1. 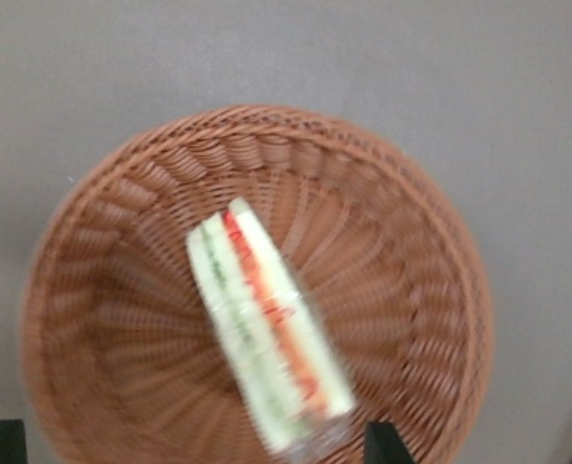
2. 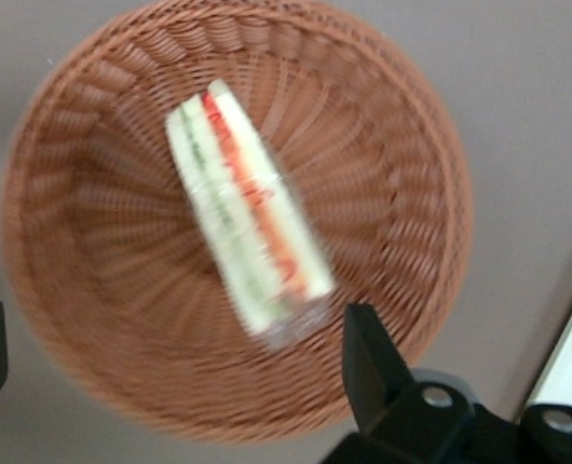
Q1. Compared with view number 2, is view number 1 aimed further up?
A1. Yes.

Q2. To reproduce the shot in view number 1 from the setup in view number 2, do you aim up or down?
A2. Up.

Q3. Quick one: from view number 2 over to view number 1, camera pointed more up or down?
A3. Up.

